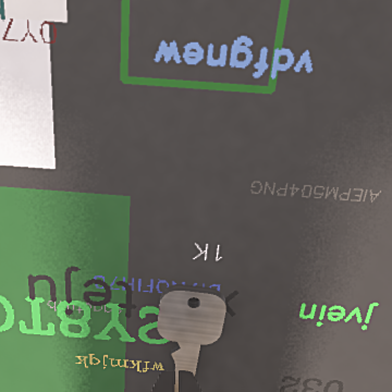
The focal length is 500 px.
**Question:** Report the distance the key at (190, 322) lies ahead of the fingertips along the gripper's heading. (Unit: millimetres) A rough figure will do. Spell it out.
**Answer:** Ten millimetres

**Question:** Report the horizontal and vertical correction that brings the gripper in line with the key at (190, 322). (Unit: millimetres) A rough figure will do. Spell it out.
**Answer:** Right four millimetres, up eleven millimetres

